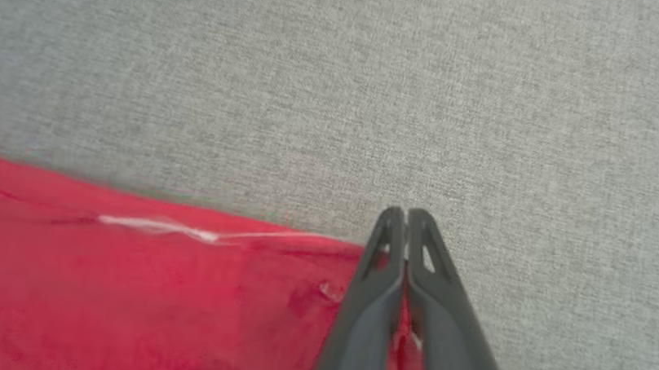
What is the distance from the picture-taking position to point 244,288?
0.424ft

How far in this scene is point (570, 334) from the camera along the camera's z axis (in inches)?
5.11

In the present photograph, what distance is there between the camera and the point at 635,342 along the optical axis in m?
0.13

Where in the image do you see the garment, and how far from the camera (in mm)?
(72,314), 132 mm

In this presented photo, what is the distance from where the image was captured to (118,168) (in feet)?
0.48

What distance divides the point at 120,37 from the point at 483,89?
5.40 inches

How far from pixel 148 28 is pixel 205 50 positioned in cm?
2.3

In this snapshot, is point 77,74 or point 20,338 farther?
point 77,74

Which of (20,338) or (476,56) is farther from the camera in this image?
(476,56)

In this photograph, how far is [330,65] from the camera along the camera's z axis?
0.502 ft

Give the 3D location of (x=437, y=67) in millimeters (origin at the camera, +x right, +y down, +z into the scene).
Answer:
(42, -46, 153)

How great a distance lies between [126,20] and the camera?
159 millimetres

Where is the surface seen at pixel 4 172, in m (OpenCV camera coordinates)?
(-0.103, -0.004, 0.140)

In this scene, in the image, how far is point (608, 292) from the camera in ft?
0.43

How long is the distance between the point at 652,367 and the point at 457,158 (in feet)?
0.34

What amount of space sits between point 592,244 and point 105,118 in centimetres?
18.1

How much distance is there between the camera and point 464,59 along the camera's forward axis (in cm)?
15.3
